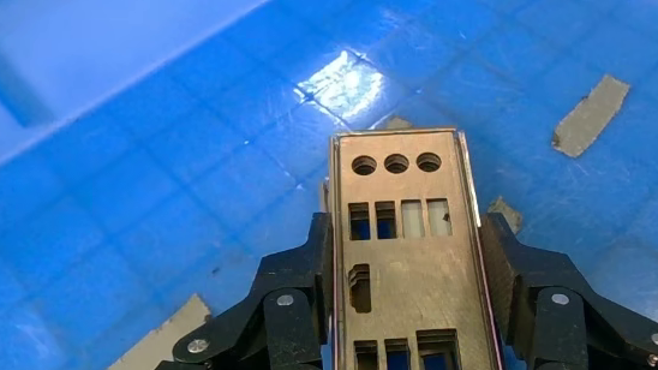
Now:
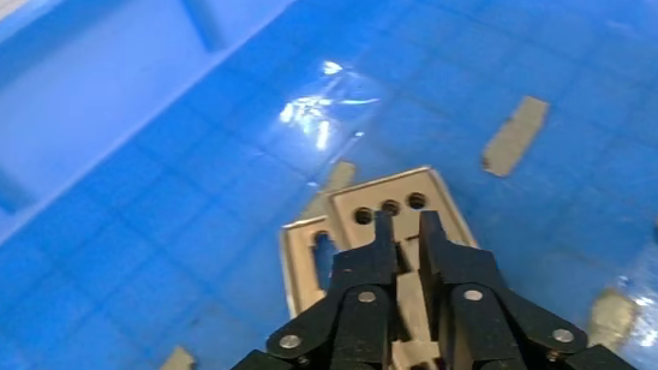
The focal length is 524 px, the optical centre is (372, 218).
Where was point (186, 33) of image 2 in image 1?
out of view
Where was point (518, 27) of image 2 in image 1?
[600, 1]
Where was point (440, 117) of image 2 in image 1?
[508, 85]
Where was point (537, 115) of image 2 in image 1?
[616, 97]
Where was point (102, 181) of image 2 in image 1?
[129, 107]
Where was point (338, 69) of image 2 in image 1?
[398, 21]
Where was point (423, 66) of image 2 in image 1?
[493, 30]
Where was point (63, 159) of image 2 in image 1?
[89, 76]
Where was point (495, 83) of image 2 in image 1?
[571, 57]
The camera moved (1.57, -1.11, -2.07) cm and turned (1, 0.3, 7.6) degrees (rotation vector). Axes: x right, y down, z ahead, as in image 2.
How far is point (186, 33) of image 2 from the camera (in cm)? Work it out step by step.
Same point in image 1: out of view, so can't triangulate
Depth by eye: about 23.9 cm
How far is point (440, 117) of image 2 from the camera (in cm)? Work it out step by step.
Same point in image 1: (508, 85)
Lens distortion: small
Corrected for the turn = (508, 85) rotated by (-1, -0.3, -7.6) degrees = (486, 78)
Parallax in x = 486 - 440 = 46 px
Pixels from centre = 486 - 372 = 114 px
Depth = (focal length * move right - pixels from centre * move ahead) / parallax = (524 * 1.57 - 114 * (-2.07)) / 46 = (822.68 - (-235.98)) / 46 = 1058.66 / 46 = 23.0 cm
